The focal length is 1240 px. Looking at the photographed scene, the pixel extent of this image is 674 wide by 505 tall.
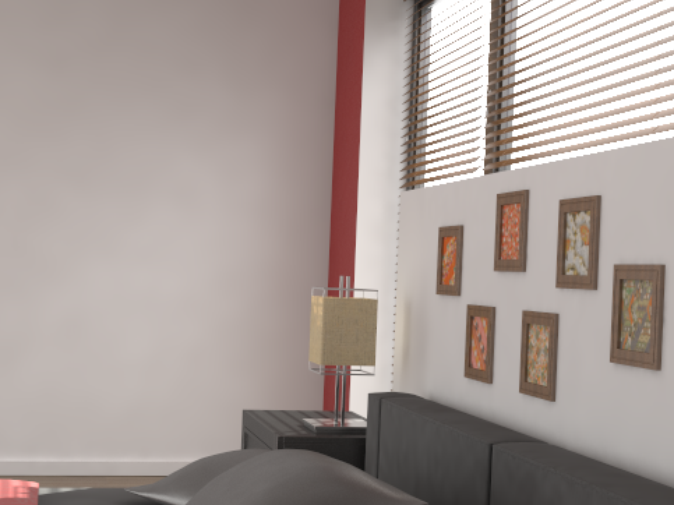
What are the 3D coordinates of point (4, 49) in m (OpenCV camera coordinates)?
(-1.42, -0.87, 5.31)

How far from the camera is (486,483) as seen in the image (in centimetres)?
268

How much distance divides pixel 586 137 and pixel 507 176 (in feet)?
1.52

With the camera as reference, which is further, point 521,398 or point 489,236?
point 489,236

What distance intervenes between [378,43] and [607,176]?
269 centimetres

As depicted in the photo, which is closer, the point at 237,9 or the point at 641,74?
the point at 641,74

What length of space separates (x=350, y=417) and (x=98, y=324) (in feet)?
5.17

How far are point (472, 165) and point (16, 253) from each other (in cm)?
207

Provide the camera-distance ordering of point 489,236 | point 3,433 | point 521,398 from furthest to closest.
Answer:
point 3,433
point 489,236
point 521,398

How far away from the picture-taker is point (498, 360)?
316cm

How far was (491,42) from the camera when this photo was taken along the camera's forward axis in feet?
13.5

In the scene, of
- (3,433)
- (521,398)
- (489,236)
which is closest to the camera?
(521,398)

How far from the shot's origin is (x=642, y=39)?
3.21 m

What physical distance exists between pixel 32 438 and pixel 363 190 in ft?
5.84

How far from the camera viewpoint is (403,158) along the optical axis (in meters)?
5.18

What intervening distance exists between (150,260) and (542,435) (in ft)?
9.54

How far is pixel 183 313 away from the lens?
5468 mm

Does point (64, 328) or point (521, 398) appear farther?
point (64, 328)

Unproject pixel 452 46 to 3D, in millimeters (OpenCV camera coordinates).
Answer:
(444, -788, 4759)

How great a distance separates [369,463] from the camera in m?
3.65

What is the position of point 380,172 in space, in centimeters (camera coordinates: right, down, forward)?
(18, -33, 516)

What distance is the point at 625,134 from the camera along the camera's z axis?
10.4 feet

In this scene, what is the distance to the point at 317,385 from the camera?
5.60 m
